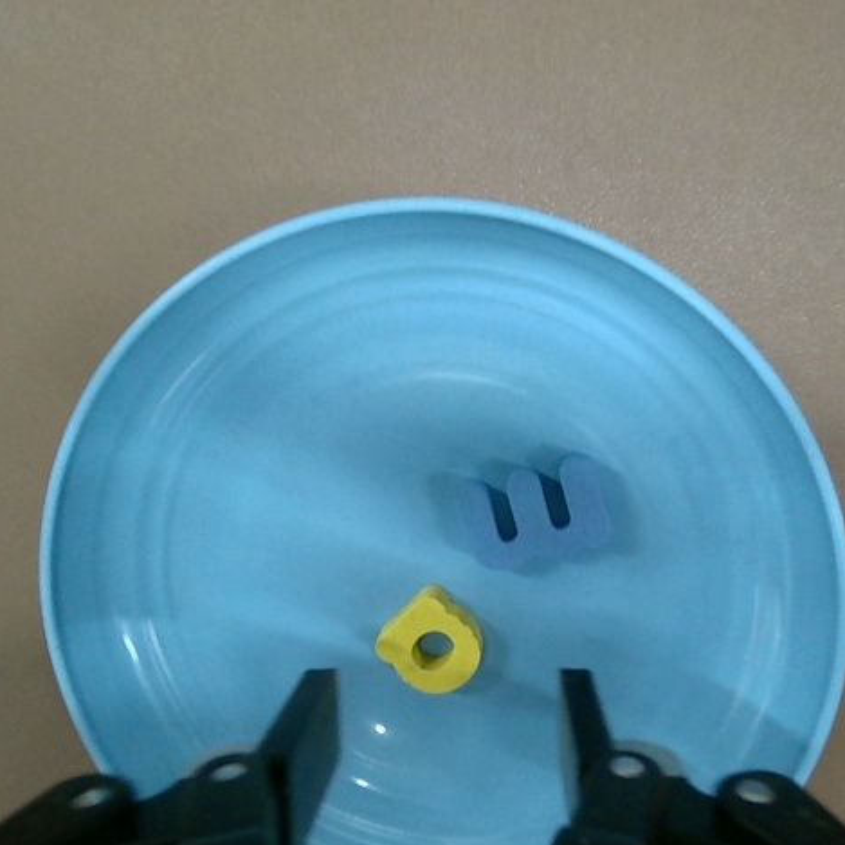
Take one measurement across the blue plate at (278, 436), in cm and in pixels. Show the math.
Real size ≈ 19.0 cm
Opposite edges: (44, 527), (844, 535)
Size in the image = √((844 − 44)² + (535 − 527)²) = 800 px
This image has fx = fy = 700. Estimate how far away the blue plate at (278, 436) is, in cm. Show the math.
Distance = focal length × real size / size in the image = 700 × 19.0 / 800 = 16.6 cm
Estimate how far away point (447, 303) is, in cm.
17.1
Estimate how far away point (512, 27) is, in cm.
16.9
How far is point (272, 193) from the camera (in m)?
0.18
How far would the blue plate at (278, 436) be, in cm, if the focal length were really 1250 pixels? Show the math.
Distance = focal length × real size / size in the image = 1250 × 19.0 / 800 = 29.7 cm
